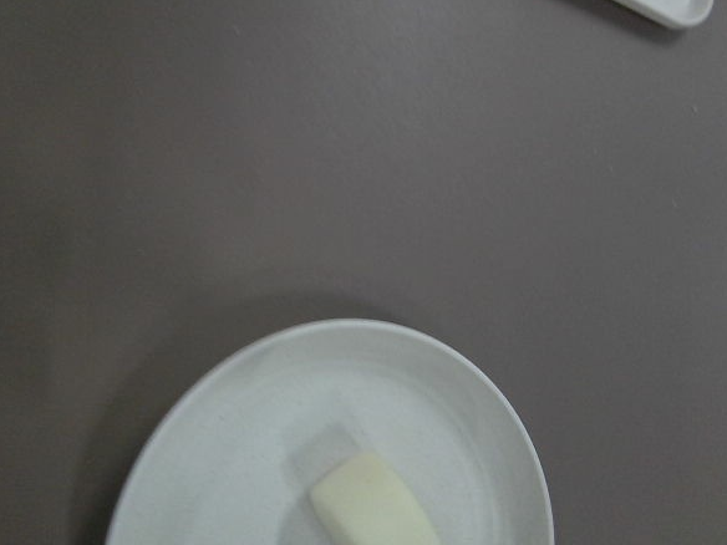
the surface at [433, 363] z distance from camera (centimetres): 27.6
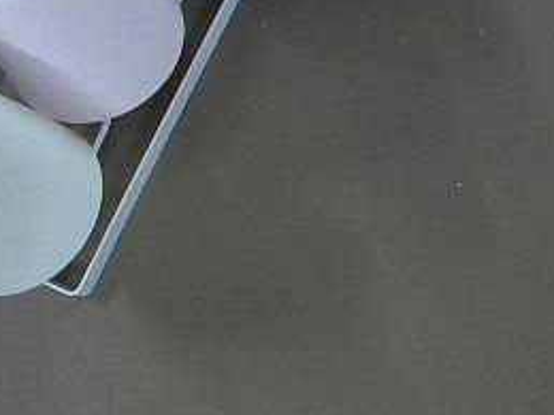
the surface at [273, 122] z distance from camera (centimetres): 48.7
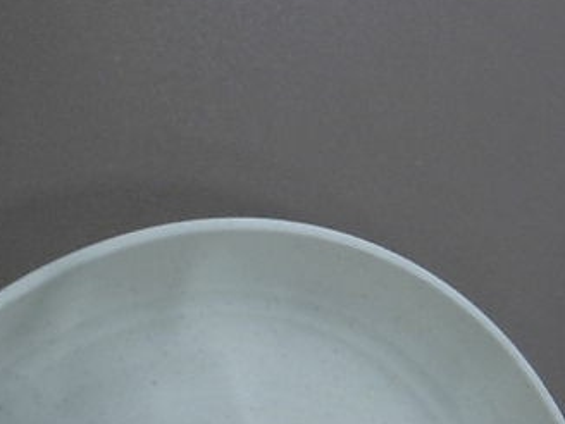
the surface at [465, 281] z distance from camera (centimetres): 23.6
